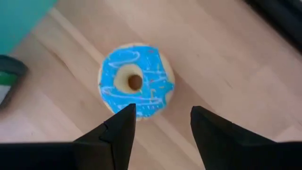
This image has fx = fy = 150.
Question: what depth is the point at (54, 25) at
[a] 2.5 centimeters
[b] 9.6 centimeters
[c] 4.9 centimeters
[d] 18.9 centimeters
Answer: d

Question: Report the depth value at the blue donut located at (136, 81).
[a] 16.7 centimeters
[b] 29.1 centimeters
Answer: a

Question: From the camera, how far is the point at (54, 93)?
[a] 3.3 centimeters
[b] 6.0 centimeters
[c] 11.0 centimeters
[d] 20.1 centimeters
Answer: d

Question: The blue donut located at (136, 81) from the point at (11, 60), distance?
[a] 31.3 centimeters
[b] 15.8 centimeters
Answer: b

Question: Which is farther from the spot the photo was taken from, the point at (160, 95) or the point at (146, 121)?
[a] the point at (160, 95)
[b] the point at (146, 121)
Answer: b

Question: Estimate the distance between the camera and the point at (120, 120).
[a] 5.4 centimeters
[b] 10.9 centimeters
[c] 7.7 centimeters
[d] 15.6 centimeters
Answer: c

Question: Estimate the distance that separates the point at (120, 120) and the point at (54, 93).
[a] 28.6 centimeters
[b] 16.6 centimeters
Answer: b

